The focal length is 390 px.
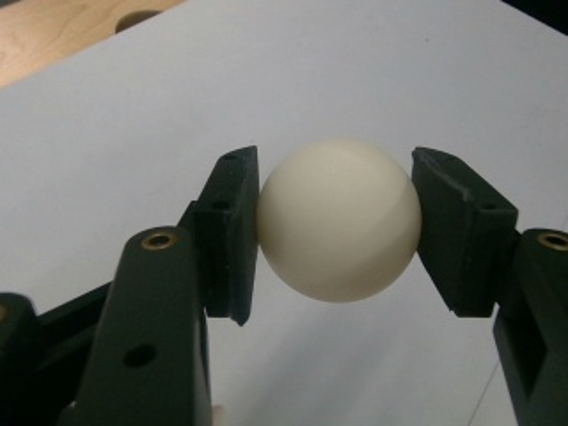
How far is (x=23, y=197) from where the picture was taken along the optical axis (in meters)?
0.198

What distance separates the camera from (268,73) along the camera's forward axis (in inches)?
10.26

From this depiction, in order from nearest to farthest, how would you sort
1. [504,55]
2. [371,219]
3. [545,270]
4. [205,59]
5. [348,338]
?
1. [545,270]
2. [371,219]
3. [348,338]
4. [205,59]
5. [504,55]

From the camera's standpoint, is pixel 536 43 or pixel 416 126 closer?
pixel 416 126

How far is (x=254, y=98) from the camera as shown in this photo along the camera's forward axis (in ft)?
0.809

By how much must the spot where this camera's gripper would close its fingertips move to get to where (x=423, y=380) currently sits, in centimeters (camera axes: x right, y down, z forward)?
(5.0, 7.9, 6.0)

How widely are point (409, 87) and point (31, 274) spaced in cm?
25.0

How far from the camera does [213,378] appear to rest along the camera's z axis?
0.528 feet

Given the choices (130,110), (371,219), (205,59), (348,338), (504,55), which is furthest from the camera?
(504,55)

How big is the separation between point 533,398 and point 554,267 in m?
0.023

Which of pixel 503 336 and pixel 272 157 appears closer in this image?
pixel 503 336

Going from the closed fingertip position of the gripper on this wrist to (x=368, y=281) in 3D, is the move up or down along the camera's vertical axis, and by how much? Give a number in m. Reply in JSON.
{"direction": "down", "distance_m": 0.022}

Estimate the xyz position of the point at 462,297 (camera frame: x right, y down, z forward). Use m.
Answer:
(0.041, 0.019, 0.085)

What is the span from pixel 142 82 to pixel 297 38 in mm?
115

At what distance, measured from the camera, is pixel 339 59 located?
0.276 m

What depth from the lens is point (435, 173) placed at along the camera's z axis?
9.7 cm

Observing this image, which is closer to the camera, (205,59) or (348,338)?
(348,338)

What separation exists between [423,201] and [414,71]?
0.686ft

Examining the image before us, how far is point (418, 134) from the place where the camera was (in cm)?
24.6

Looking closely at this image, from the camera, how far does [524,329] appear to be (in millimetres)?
74

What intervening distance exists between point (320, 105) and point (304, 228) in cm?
16.9

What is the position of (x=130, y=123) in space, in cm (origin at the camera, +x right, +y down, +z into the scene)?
(-8.8, -5.2, 22.8)

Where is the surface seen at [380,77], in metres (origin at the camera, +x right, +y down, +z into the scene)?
(0.069, -0.097, 0.271)

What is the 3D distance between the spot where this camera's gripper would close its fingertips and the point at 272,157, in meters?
0.121

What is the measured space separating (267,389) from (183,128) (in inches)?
5.88

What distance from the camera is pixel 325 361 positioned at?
0.551ft

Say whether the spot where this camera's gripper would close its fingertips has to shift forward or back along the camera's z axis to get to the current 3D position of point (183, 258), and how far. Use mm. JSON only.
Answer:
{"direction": "back", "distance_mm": 33}
